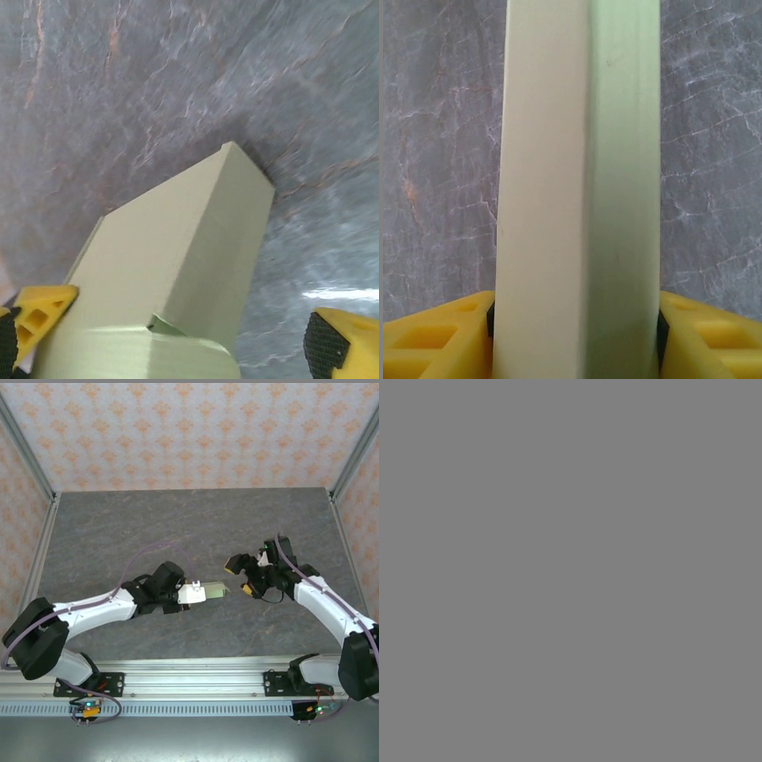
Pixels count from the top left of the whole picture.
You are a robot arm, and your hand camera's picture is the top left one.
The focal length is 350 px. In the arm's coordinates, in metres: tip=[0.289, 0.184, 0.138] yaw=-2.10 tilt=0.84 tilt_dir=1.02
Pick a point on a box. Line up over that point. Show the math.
Box: at (177, 267)
Where the gripper would land: (346, 193)
Offset right in the picture: about -0.028 m
Offset up in the picture: about -0.014 m
Picture right, in the arm's axes = (cos(yaw), sin(yaw)) = (cos(-2.10), sin(-2.10)) = (-0.505, -0.863)
Picture up, in the arm's axes = (-sin(yaw), cos(yaw)) = (0.863, -0.505)
Move = offset right * picture right + offset up * picture up = -0.028 * (-0.505, -0.863) + (-0.014) * (0.863, -0.505) = (0.002, 0.031) m
New position = tip + move = (0.289, 0.184) + (0.002, 0.031) = (0.291, 0.215) m
Length of the move = sqrt(0.002^2 + 0.031^2) = 0.031 m
Lined up already (within 0.02 m)? 0.031 >= 0.02, so no
